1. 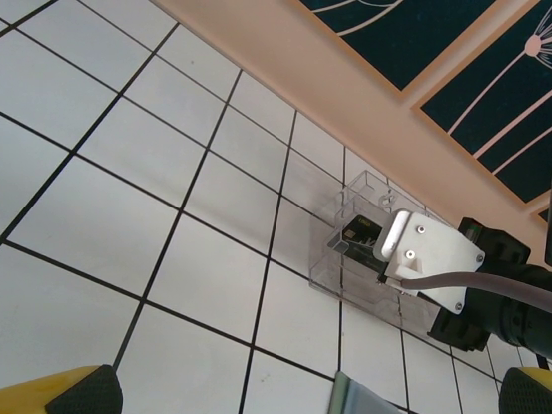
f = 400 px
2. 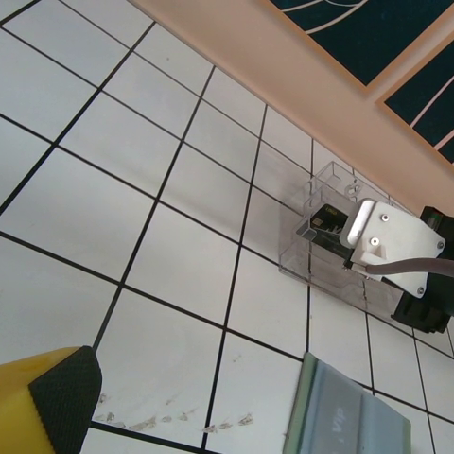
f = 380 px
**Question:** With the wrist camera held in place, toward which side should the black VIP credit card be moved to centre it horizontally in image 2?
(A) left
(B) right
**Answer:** (A)

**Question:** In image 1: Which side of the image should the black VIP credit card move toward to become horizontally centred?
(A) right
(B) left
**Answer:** (B)

